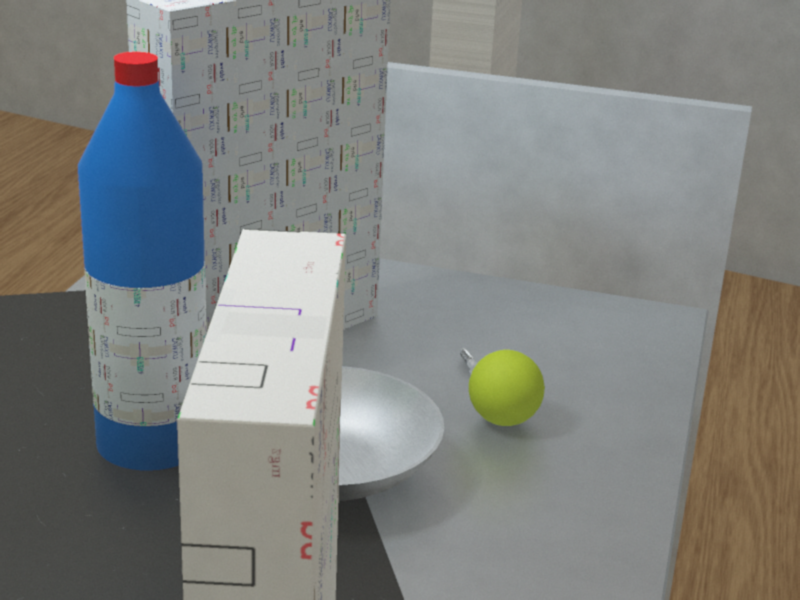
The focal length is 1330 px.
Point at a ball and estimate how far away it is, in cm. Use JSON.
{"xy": [506, 387], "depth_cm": 106.1}
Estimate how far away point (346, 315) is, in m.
1.234
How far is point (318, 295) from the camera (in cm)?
63.4
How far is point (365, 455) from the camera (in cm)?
104.1
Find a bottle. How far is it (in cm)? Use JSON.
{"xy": [142, 268], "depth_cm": 94.1}
